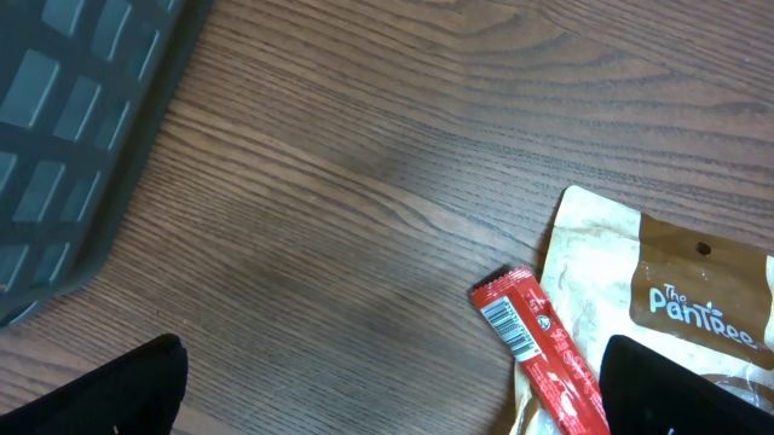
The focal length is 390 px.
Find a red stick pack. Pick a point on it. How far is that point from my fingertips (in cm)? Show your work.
Where the fingertips would meet: at (384, 357), depth ≈ 9.5 cm
Red stick pack: at (512, 302), depth ≈ 20.6 cm
Forward = object depth - fingertip depth = 20.6 - 9.5 = 11.1 cm
Right of the fingertips ≈ 6.6 cm
Down from the fingertips ≈ 1.0 cm
Straight-line distance = √(forward² + right² + down²) = √(11.1² + 6.6² + 1.0²) = 13.0 cm
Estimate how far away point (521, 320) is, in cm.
20.3
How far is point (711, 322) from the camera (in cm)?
19.5
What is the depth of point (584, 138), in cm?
22.3
